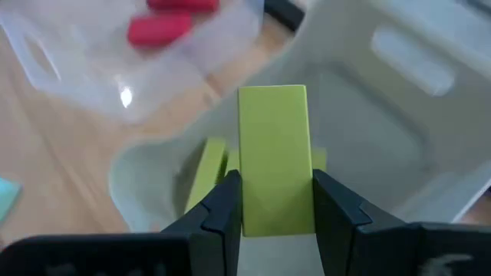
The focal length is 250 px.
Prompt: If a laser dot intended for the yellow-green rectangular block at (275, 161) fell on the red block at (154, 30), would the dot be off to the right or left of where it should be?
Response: left

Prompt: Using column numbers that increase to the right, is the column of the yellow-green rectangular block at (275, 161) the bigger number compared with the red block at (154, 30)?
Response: yes

